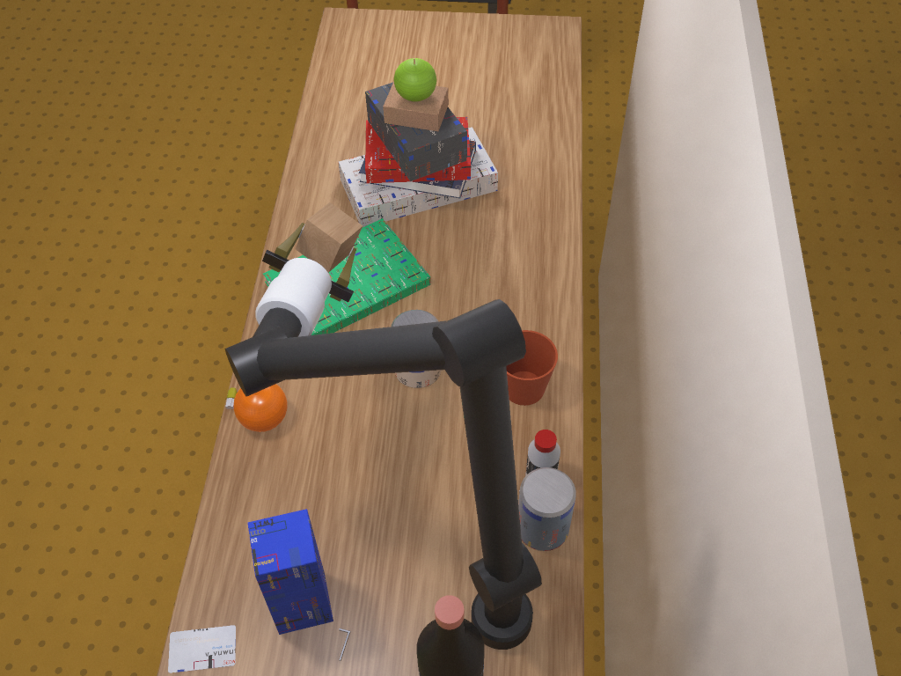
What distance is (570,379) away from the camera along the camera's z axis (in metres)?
1.55

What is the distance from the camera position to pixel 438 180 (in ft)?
5.63

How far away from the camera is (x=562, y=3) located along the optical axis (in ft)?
11.63

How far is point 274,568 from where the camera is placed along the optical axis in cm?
116.6

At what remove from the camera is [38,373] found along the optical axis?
8.547 ft

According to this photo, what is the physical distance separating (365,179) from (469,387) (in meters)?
0.88

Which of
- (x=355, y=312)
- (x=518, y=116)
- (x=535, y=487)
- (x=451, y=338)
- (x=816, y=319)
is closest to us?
(x=451, y=338)

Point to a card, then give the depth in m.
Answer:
(201, 649), 1.302 m

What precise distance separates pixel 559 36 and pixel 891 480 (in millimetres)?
1316

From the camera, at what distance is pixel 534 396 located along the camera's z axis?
1.50 m

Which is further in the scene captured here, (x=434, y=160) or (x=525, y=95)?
(x=525, y=95)

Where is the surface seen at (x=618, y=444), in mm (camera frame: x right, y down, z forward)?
(355, 223, 2099)

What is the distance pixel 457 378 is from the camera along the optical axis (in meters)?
0.93

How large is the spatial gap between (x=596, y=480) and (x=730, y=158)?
1.35 metres

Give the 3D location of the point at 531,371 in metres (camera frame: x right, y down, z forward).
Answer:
(0.125, 0.051, 1.552)

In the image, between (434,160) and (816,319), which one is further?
(816,319)

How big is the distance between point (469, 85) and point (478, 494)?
3.687 feet

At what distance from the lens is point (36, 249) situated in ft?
9.40

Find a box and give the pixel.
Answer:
[416,111]
